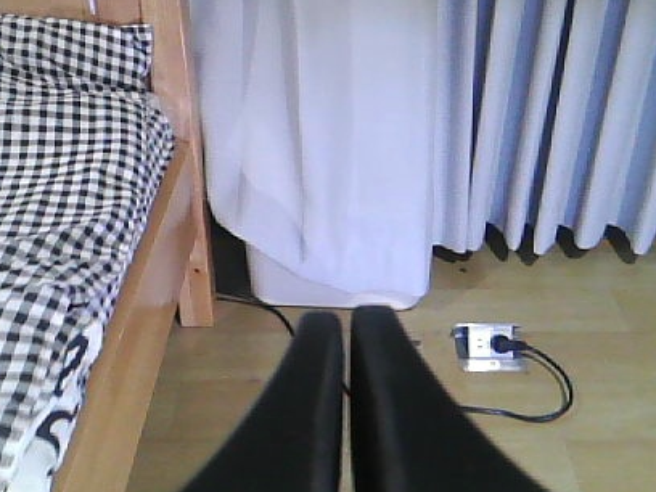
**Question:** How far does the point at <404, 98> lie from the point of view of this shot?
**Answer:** Approx. 133.0 cm.

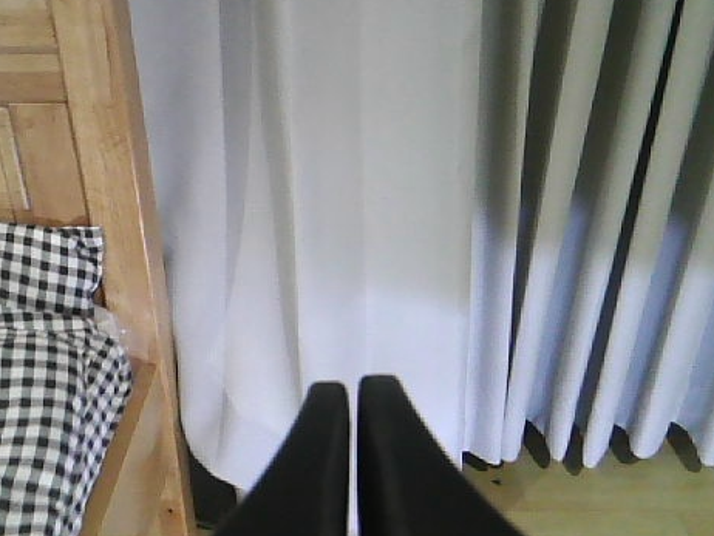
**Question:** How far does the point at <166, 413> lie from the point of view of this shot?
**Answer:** Approx. 102.4 cm.

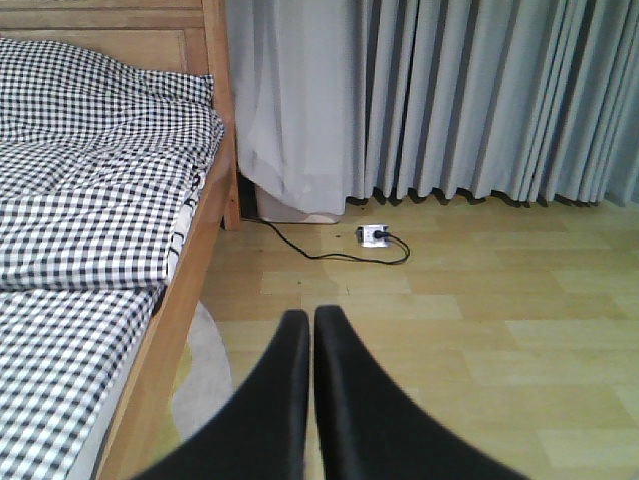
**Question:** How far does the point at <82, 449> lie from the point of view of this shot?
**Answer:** Approx. 63.3 cm.

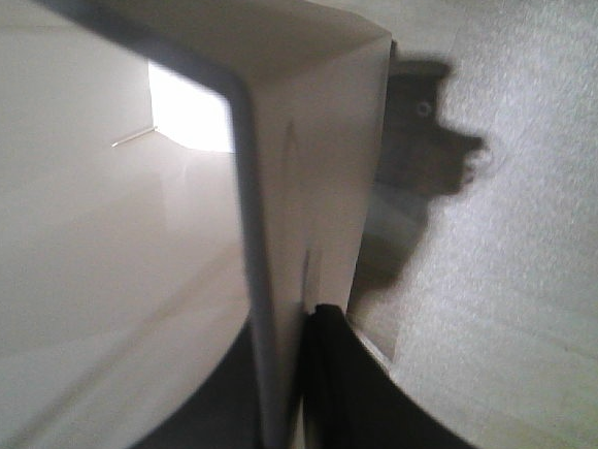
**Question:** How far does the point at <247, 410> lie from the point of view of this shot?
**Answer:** Approx. 7.5 cm.

